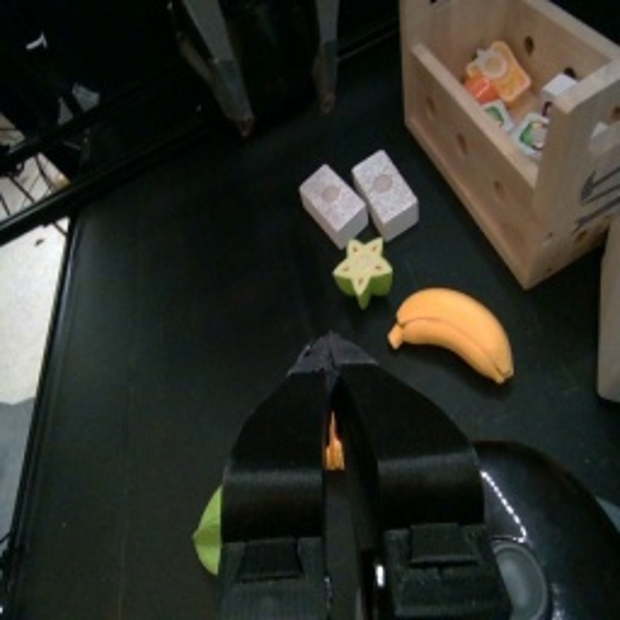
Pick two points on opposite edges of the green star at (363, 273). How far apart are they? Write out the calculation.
Actual span ~ 4.9 cm
Edge pixels: (333, 277), (390, 271)
Span in the image = sqrt((390 - 333)**2 + (277 - 271)**2) = 57 px
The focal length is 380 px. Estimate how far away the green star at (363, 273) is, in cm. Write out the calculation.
Distance from the camera = focal length * actual span / span in the image = 380 * 4.9 / 57 = 32.7 cm
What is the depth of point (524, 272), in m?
0.299
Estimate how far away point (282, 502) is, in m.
0.071
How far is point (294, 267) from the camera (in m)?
0.384
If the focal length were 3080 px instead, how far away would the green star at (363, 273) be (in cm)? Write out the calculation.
Distance from the camera = focal length * actual span / span in the image = 3080 * 4.9 / 57 = 264.8 cm
